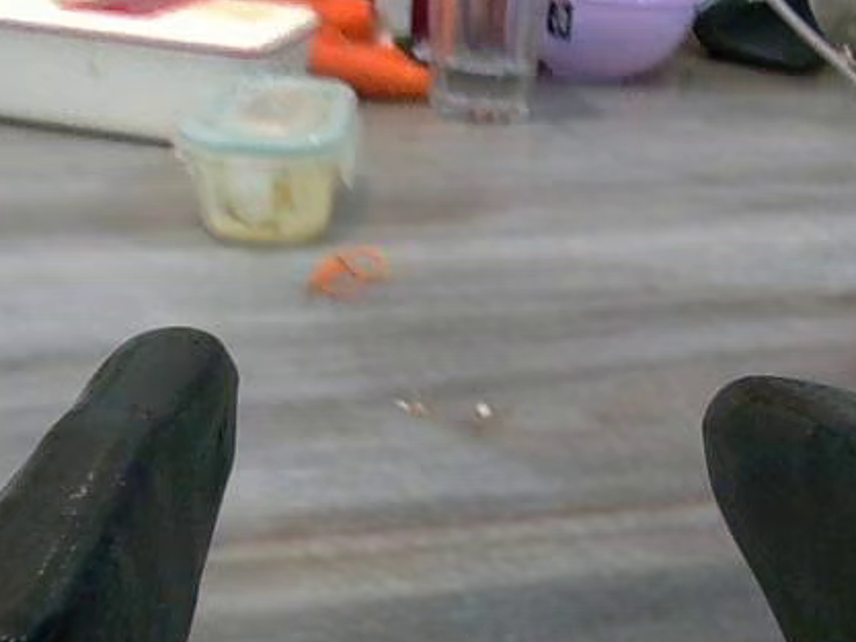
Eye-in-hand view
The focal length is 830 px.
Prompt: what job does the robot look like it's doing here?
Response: It seems to be tidying or picking up items from a table, though the exact task isn't clear.

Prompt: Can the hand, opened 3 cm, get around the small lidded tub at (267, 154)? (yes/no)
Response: No.

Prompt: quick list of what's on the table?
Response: lidded tub, orange bits, clear glass, purple container, white box, crumbs

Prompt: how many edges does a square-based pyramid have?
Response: 8 edges

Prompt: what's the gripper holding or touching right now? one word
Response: nothing

